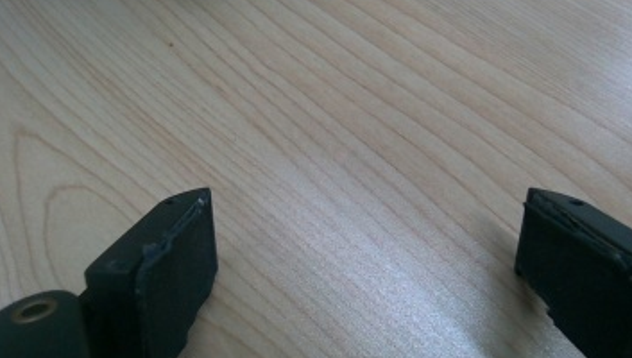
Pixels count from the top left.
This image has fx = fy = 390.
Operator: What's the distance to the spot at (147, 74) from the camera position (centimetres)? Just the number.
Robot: 14.0
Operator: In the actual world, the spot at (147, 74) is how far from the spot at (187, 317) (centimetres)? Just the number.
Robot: 9.8
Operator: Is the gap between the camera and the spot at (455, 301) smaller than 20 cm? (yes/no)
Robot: yes
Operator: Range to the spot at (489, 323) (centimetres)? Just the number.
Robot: 9.4
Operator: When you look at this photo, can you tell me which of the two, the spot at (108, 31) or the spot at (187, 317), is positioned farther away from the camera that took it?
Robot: spot at (108, 31)
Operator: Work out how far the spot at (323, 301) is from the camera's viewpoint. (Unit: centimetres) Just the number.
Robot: 9.8
